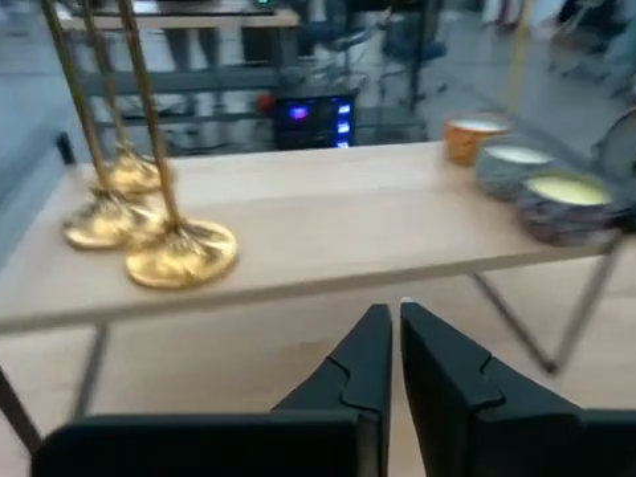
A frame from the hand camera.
Work out how far the point at x=415, y=121 is from the camera's viewpoint.
Answer: I'd say 3401 mm.
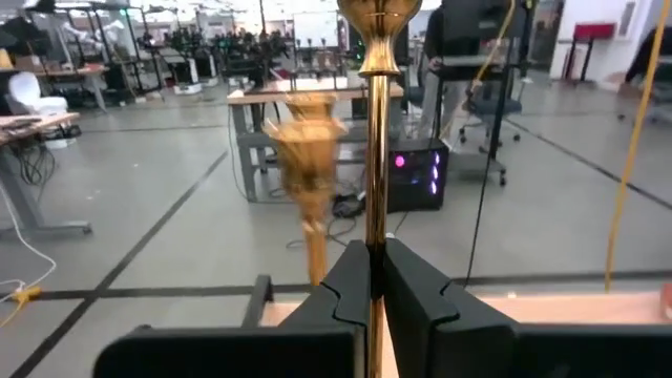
Work out how far the point at x=490, y=109 is from the camera's viewpoint.
Answer: I'd say 3210 mm.
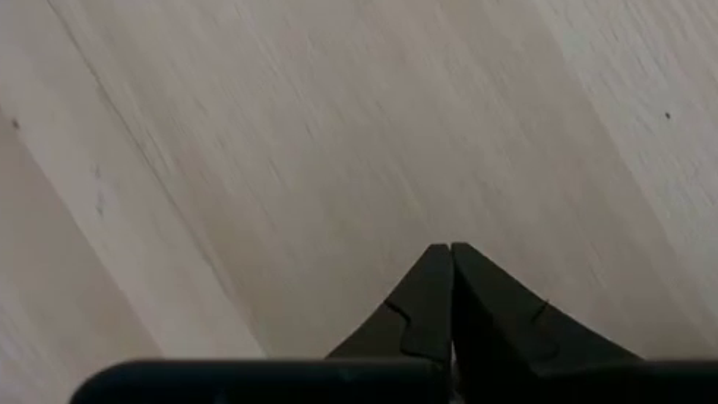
Work out how far the point at x=141, y=236 is from the camera's viewpoint.
Answer: I'd say 276 mm.
